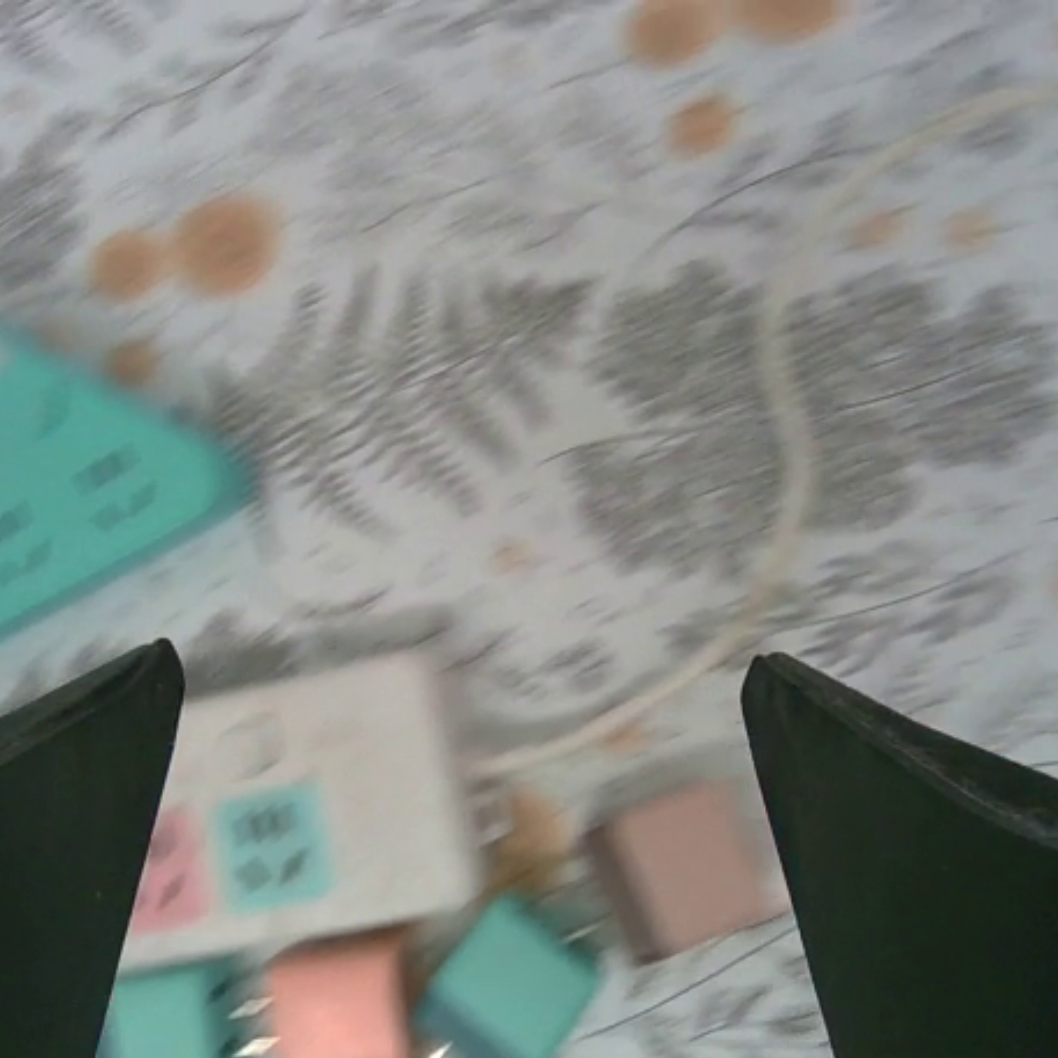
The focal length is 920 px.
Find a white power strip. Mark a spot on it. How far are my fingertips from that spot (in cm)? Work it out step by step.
Where the fingertips would meet: pixel (460, 670), depth ≈ 14.9 cm
White power strip: pixel (314, 817), depth ≈ 27.8 cm
Ahead = object depth − fingertip depth = 27.8 − 14.9 = 12.9 cm
Right of the fingertips ≈ -4.6 cm
Down from the fingertips ≈ 6.2 cm
Distance = √(ahead² + right² + down²) = √(12.9² + (-4.6)² + 6.2²) = 15.0 cm
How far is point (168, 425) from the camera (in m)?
0.300
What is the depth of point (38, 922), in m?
0.102
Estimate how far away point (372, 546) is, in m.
0.316
